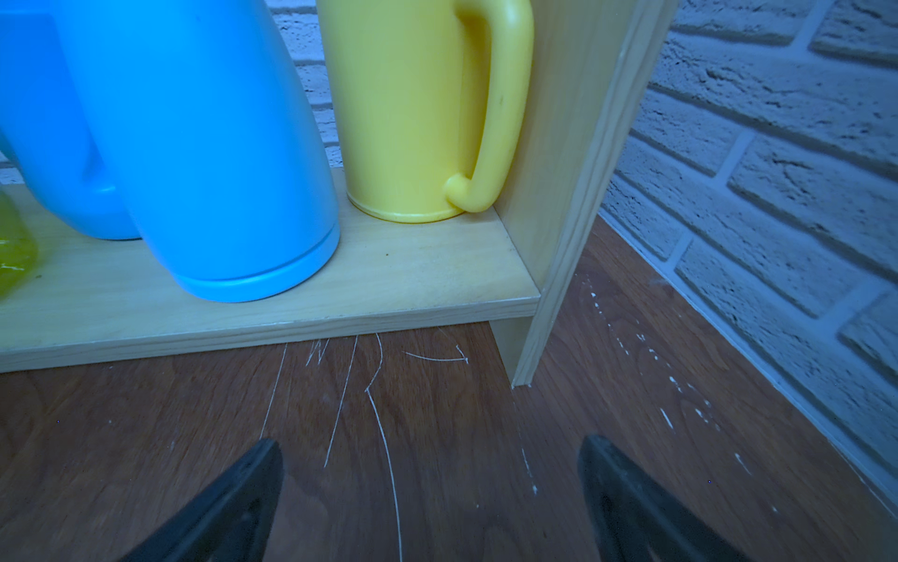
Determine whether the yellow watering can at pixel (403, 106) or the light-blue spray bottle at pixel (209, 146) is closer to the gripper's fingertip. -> light-blue spray bottle
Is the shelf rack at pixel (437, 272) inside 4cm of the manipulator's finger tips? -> No
